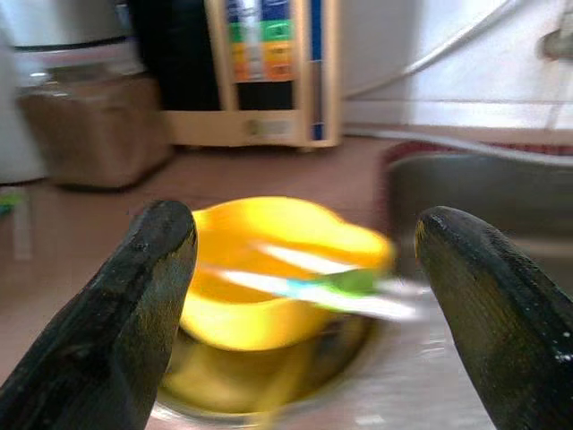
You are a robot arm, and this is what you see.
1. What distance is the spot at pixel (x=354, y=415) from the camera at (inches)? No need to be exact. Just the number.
6
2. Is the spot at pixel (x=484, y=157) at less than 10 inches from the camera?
no
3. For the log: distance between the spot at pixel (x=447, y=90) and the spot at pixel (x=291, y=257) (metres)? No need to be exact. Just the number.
0.43
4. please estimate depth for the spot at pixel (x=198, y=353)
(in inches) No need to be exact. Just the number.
8
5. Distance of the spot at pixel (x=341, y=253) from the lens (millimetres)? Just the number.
221
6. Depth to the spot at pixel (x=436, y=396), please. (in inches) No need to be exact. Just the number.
6
